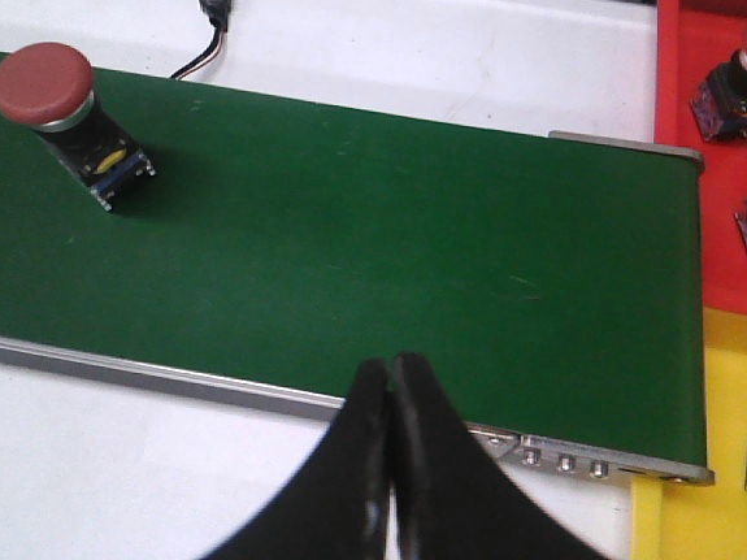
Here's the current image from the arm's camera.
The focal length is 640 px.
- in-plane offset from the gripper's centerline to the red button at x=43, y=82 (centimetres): left by 13.6, up by 3.9
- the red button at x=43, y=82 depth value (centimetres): 24.5
